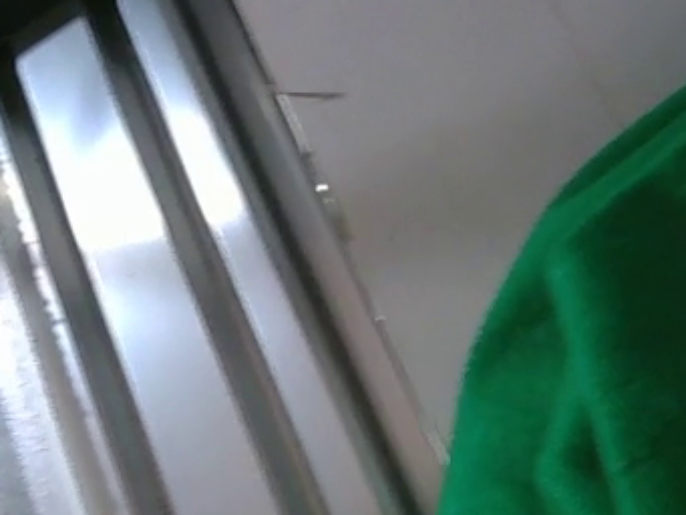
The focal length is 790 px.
Tell me how far into the scene point (218,397) sits, measured from the camera. Answer in a sentence. -> That's 158 mm.
Judging from the image, how far is point (57,423) from point (264,336)? Tell me briefly. -> Roughly 51 mm in a straight line.
For this image, determine the depth of point (55,51). Answer in a sentence. -> The camera is 190 mm from point (55,51).
